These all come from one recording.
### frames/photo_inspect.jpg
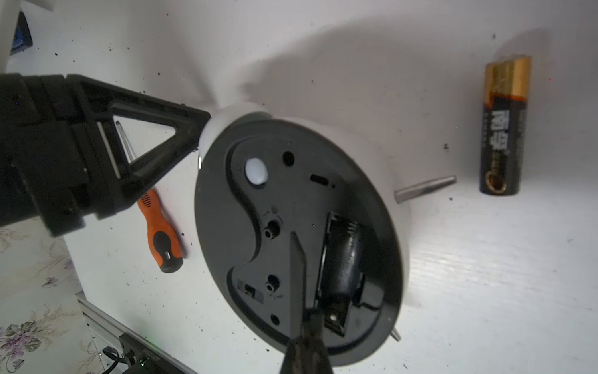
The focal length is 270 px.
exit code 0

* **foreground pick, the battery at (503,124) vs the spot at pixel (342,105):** battery at (503,124)
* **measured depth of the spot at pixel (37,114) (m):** 0.119
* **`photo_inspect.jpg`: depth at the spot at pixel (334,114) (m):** 0.152
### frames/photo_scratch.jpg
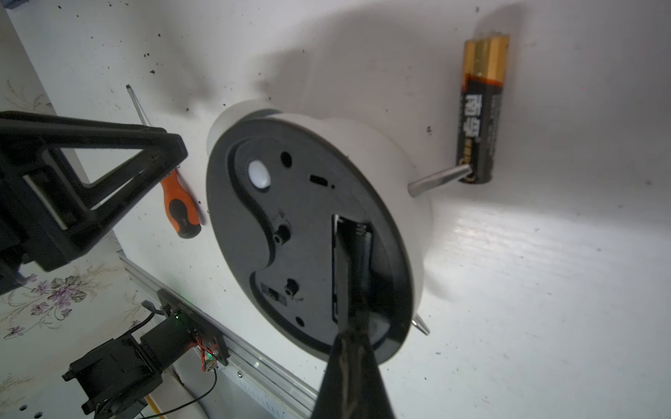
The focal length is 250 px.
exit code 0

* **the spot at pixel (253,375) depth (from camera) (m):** 0.384
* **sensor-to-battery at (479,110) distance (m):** 0.088
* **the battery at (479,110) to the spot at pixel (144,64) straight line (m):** 0.280
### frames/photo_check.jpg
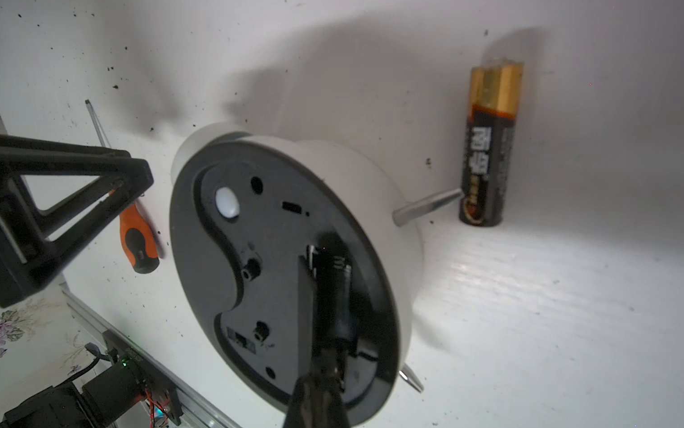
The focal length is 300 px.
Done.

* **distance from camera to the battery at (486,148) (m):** 0.103
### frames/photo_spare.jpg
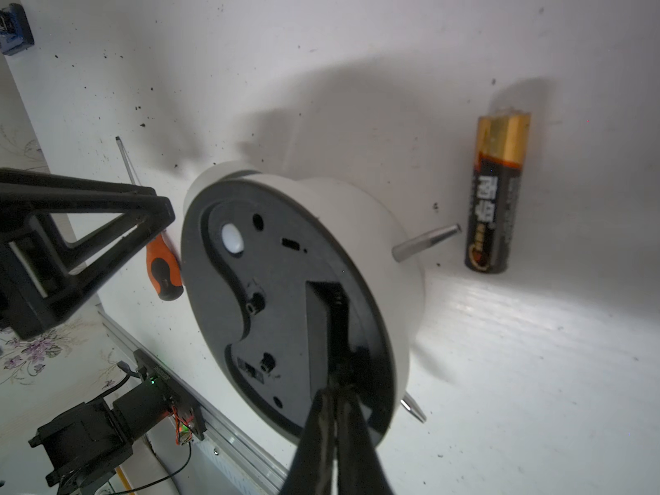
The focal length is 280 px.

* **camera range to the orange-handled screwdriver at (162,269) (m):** 0.263
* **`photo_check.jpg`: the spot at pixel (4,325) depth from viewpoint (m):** 0.491
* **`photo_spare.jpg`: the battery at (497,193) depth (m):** 0.088
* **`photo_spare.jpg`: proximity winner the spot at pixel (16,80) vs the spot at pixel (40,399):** spot at pixel (16,80)
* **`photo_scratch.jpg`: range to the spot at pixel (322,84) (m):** 0.135
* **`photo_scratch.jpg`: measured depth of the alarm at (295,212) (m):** 0.092
